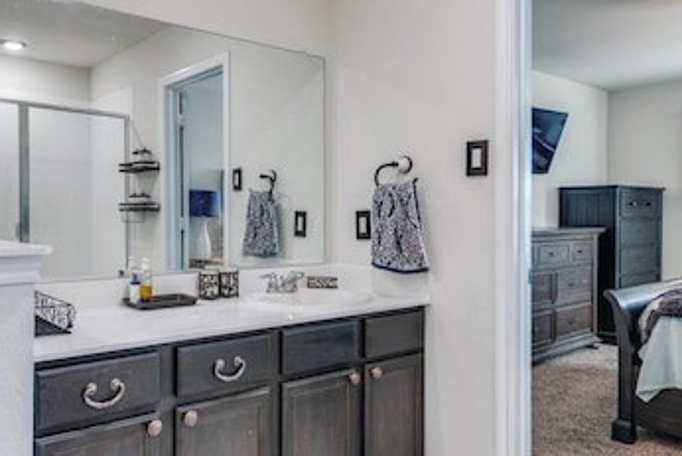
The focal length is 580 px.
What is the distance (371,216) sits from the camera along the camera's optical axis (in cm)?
259

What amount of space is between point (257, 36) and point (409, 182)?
0.94 m

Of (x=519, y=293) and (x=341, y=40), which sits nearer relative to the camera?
(x=519, y=293)

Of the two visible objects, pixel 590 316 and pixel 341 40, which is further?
pixel 590 316

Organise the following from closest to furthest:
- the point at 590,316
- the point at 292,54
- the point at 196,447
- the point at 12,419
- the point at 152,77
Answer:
the point at 12,419
the point at 196,447
the point at 152,77
the point at 292,54
the point at 590,316

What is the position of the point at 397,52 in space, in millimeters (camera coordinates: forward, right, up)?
(2549, 226, 759)

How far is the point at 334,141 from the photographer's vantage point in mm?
2826

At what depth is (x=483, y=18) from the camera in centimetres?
226

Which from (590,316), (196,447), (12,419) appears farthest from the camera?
(590,316)

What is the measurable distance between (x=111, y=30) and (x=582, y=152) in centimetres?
535

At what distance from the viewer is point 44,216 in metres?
1.91

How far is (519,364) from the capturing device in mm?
2239

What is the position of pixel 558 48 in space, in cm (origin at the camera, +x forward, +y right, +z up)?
(493, 170, 144)

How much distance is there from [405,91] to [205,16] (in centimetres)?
90

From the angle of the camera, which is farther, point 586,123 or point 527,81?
point 586,123

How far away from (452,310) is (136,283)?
124 centimetres

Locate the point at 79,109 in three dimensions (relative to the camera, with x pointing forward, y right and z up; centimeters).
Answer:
(202, -97, 44)

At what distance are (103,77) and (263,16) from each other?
32.8 inches

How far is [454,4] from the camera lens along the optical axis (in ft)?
7.71

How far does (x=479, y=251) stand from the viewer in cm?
230

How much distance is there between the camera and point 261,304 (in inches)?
89.4

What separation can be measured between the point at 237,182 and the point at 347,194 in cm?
54

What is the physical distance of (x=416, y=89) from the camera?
248 cm
